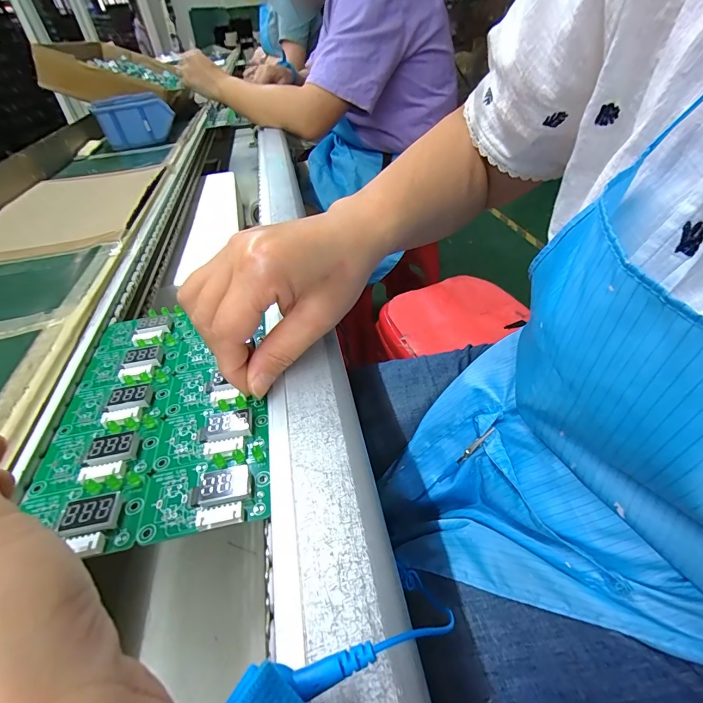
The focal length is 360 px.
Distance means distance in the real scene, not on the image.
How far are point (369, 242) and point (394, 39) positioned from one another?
692mm

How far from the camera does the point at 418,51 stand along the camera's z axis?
2.371 feet

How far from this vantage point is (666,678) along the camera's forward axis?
0.777 feet

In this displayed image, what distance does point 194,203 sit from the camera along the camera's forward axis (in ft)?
2.079

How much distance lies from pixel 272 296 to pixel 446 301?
67.5cm

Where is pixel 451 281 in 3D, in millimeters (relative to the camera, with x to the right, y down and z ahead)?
(230, -162, 839)

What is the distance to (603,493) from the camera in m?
0.236

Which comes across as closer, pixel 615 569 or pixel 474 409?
pixel 615 569

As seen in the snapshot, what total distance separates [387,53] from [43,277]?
692 mm

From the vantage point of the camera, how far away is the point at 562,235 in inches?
9.45

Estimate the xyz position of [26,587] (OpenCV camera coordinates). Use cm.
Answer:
(-6.3, 4.6, 7.1)

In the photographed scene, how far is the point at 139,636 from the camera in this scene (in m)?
0.229

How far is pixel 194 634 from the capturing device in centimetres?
22.5

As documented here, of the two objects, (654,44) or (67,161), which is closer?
(654,44)

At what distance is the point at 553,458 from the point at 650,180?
0.617ft

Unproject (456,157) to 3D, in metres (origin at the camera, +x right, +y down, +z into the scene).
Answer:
(0.083, -0.154, 0.289)

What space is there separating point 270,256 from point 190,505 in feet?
0.416

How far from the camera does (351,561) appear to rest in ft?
0.466

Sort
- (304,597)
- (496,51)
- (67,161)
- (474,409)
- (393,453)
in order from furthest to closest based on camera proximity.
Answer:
(67,161) > (393,453) > (474,409) > (496,51) > (304,597)

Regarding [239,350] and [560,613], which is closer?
[239,350]

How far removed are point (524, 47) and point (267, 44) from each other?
1794 millimetres

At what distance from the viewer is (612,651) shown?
24.4 centimetres

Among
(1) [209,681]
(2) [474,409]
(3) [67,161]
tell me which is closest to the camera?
(1) [209,681]
